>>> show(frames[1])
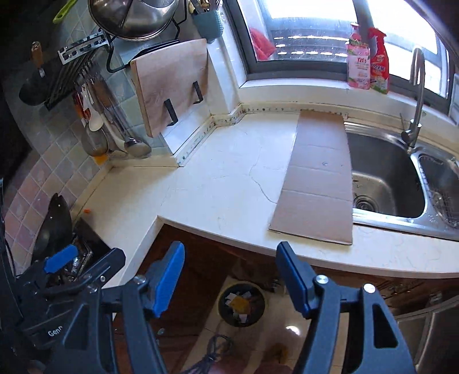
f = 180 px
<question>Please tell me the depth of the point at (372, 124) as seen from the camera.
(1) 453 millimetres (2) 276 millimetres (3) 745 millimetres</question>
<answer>1</answer>
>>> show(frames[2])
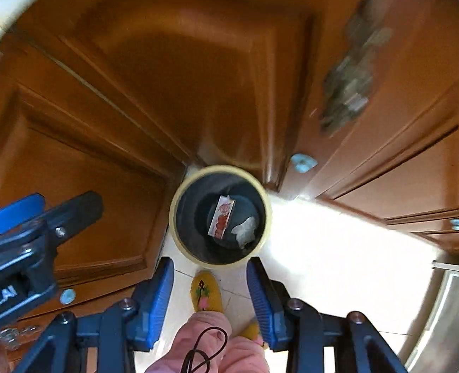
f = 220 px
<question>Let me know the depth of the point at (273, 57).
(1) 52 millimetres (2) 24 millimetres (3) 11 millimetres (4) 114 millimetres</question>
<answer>4</answer>
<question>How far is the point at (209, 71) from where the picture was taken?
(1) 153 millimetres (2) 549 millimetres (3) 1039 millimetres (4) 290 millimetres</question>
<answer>1</answer>
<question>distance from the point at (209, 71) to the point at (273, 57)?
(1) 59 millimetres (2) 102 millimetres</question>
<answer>1</answer>
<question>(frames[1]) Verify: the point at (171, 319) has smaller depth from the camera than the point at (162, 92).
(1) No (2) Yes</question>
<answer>1</answer>
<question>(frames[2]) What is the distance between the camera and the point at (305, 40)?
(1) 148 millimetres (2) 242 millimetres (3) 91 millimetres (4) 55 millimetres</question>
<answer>3</answer>
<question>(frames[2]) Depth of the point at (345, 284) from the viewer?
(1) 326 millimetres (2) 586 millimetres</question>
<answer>2</answer>
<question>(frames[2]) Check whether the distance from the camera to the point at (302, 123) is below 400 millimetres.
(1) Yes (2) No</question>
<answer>1</answer>
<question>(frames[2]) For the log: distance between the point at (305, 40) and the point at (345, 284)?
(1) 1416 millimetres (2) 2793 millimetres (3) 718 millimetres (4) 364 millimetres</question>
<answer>3</answer>
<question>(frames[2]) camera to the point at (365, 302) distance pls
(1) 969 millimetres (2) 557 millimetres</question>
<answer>2</answer>
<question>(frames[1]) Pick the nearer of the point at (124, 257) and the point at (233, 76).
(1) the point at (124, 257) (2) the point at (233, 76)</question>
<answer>1</answer>
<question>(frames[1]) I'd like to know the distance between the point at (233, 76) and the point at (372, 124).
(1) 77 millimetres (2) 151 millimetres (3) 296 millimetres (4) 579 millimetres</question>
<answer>4</answer>
